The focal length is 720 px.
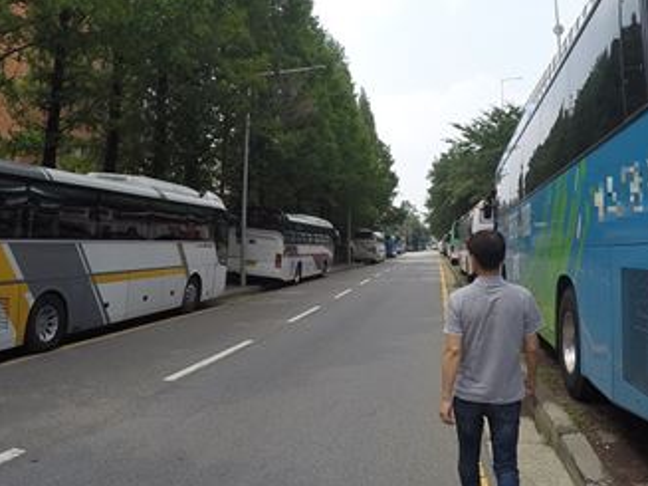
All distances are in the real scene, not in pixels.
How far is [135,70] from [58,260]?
825 centimetres

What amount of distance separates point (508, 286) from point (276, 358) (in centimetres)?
702

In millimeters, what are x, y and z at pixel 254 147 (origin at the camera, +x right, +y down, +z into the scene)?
(-2876, -4112, 31067)

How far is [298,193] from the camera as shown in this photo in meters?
39.2

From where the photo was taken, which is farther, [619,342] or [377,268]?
[377,268]

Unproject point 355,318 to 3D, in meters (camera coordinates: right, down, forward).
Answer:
(0.75, 1.65, 15.95)

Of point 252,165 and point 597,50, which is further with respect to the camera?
point 252,165

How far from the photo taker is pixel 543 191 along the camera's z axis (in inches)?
336

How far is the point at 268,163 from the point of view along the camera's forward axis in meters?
32.6

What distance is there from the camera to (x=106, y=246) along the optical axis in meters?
13.4

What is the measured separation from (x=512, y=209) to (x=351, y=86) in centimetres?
3894

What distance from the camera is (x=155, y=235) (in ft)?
51.4

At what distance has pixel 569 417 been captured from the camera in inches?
241

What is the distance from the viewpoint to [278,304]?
785 inches

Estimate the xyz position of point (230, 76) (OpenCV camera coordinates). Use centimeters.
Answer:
(-274, -504, 2181)

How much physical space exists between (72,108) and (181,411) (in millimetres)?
14755

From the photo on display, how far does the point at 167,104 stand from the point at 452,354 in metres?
20.7

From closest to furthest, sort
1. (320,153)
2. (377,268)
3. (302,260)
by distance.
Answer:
(302,260)
(320,153)
(377,268)

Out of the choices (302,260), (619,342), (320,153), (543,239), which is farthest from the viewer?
(320,153)

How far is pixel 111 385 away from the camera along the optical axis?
8761 millimetres

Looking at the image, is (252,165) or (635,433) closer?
(635,433)

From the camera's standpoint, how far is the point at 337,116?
133 ft

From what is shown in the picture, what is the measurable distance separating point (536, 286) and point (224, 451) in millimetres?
5105
